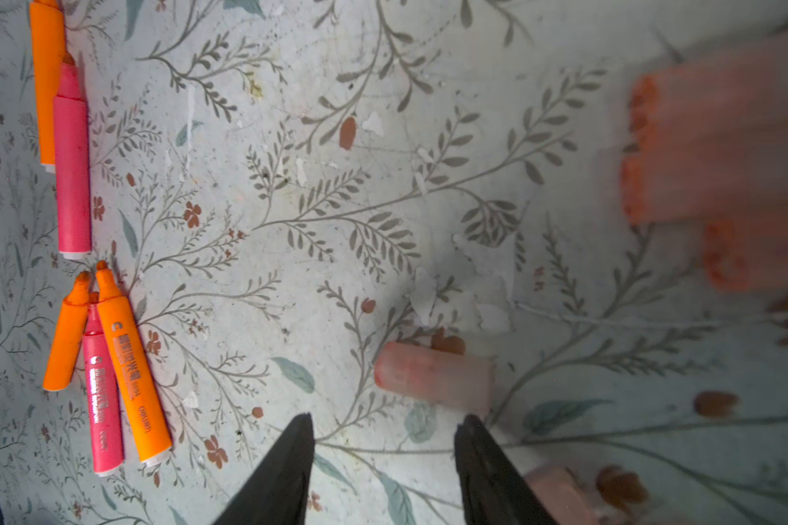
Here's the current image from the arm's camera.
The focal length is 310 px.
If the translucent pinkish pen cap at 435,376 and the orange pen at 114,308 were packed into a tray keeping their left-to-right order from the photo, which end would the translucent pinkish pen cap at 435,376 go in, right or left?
Right.
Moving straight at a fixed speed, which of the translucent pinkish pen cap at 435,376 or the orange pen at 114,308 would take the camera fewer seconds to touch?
The translucent pinkish pen cap.
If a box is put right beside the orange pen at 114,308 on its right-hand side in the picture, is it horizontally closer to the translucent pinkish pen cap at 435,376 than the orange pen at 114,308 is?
Yes.
